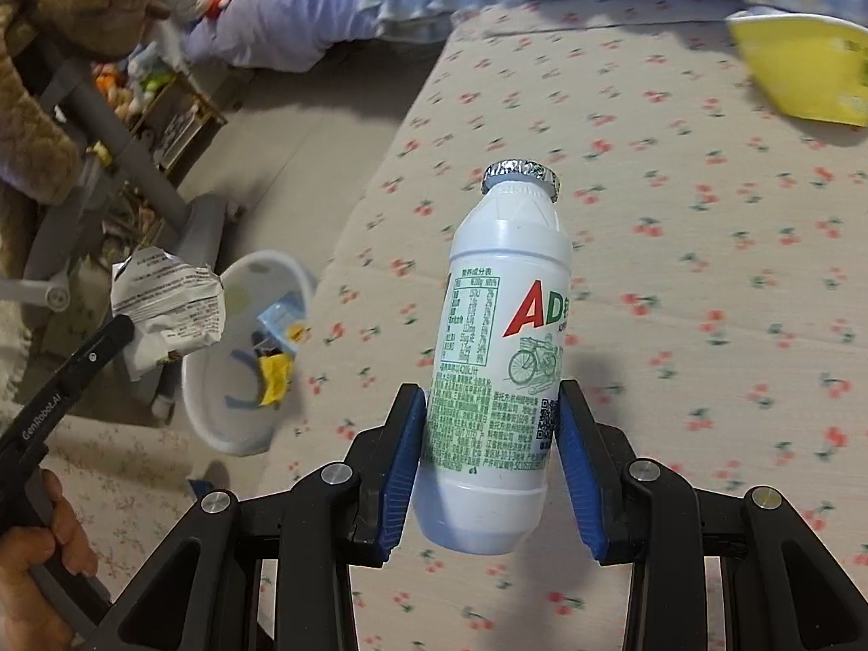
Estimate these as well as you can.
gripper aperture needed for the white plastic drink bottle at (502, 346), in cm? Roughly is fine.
I'd estimate 3 centimeters.
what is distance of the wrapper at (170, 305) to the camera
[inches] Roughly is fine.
Approximately 8 inches.
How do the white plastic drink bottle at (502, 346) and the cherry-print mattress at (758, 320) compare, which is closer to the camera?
the white plastic drink bottle
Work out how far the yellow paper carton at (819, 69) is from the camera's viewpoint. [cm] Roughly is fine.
About 18 centimeters from the camera.
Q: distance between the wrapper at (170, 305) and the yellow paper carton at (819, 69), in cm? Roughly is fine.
About 44 centimeters, straight-line.
